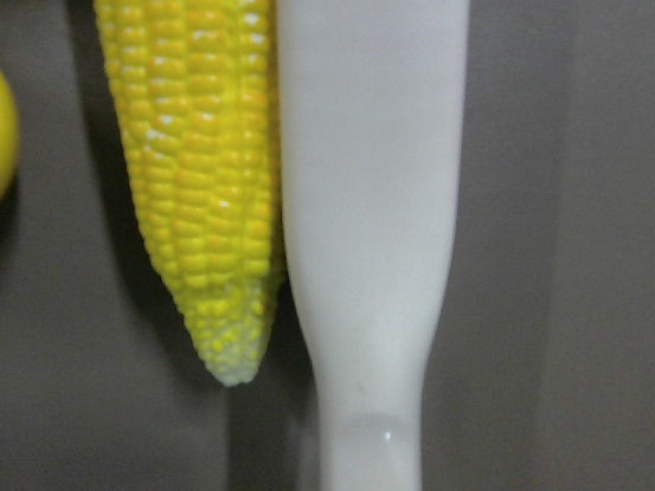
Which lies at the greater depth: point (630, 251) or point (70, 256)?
point (630, 251)
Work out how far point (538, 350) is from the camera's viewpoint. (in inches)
7.9
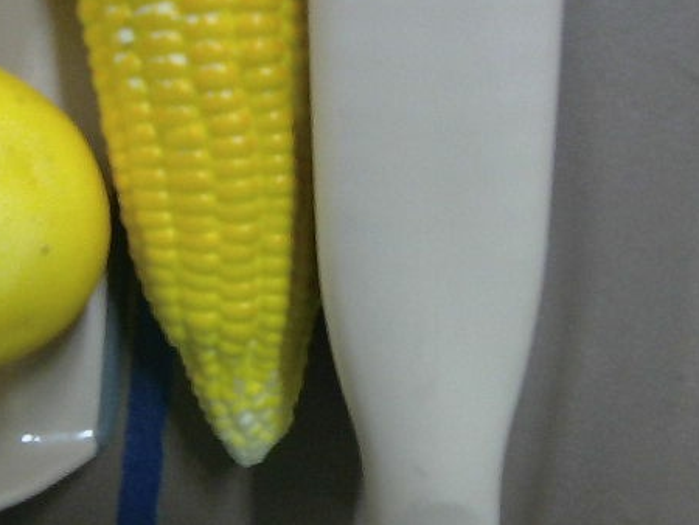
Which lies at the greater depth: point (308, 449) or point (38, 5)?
point (308, 449)
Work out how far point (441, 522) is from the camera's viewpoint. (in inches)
4.5
